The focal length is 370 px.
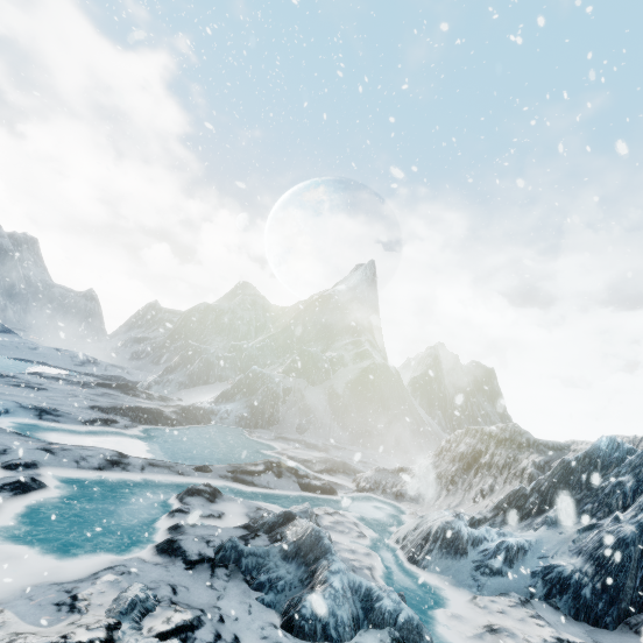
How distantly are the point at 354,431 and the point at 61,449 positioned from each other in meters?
30.9

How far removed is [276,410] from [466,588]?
1195 inches

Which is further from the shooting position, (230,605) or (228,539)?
(228,539)

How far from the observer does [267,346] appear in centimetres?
6076

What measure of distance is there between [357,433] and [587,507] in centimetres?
2867

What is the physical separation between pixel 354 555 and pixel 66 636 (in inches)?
298

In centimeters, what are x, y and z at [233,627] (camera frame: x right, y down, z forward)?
(-145, 509, 634)

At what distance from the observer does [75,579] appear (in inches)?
267

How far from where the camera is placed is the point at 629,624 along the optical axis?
924cm

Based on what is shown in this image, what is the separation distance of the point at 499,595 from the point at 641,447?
37.9 ft

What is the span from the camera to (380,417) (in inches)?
1675

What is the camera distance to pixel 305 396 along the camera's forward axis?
1695 inches

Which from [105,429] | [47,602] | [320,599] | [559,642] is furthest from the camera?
[105,429]

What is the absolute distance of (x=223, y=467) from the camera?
1669 centimetres

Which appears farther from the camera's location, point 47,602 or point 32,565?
point 32,565

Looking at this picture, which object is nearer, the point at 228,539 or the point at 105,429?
the point at 228,539

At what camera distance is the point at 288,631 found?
6.56 meters

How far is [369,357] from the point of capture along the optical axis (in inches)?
2084

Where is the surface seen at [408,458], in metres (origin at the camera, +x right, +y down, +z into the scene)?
(9.25, 14.66, 39.50)

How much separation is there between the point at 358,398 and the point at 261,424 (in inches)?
483

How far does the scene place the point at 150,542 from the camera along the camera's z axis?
9084 millimetres

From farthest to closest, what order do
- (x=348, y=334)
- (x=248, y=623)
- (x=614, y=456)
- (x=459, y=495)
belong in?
(x=348, y=334) > (x=459, y=495) > (x=614, y=456) > (x=248, y=623)

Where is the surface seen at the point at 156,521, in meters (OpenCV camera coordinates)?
(-4.50, 5.52, 10.50)
